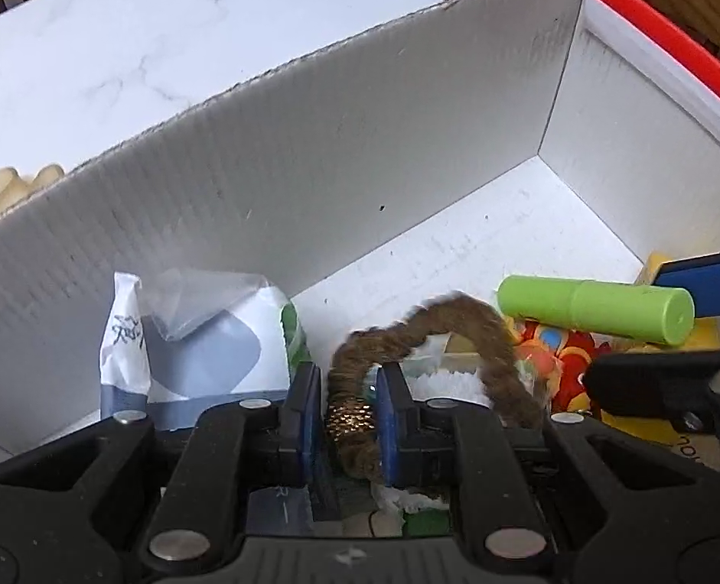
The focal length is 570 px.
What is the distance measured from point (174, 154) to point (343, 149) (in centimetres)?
5.9

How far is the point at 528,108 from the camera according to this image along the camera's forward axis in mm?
226

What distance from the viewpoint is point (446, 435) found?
10.8 centimetres

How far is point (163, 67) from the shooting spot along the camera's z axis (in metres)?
0.304

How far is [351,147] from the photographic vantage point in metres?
0.183

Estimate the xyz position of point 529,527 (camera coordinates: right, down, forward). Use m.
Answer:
(0.021, 0.030, 0.066)

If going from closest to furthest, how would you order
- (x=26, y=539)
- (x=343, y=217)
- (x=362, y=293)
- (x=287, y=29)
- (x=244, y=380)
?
1. (x=26, y=539)
2. (x=244, y=380)
3. (x=343, y=217)
4. (x=362, y=293)
5. (x=287, y=29)

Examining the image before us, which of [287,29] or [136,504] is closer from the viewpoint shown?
[136,504]

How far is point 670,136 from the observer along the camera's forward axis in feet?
0.605

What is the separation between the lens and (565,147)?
0.245 meters

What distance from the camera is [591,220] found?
0.249 meters

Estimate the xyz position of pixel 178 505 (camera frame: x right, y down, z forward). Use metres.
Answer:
(-0.024, 0.029, 0.071)

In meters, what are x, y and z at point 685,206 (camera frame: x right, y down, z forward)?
(0.128, -0.031, 0.197)

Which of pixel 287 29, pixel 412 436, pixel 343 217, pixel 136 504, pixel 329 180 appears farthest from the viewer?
pixel 287 29

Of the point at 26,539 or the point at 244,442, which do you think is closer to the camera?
the point at 26,539

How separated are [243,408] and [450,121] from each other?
0.456 feet

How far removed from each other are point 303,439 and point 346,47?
105mm

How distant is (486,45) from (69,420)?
0.209 meters

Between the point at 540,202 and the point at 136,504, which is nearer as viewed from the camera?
the point at 136,504

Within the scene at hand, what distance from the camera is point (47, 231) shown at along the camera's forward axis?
0.134 meters

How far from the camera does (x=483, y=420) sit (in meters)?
0.102

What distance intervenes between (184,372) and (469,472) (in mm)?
95

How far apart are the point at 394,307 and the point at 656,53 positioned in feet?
0.460
